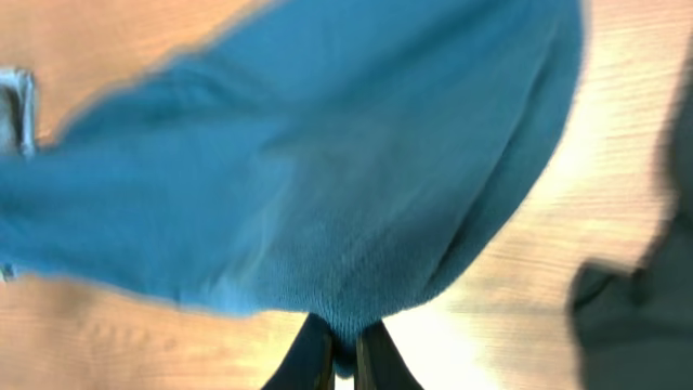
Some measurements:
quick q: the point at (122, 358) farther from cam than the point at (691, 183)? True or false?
true
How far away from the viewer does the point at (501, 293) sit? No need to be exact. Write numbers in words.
twenty-nine centimetres
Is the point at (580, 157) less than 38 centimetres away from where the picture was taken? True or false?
true
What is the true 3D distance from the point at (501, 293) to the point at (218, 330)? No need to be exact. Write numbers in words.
thirty-one centimetres
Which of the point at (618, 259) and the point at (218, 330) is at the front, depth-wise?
the point at (618, 259)
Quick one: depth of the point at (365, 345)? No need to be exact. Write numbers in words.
seven centimetres
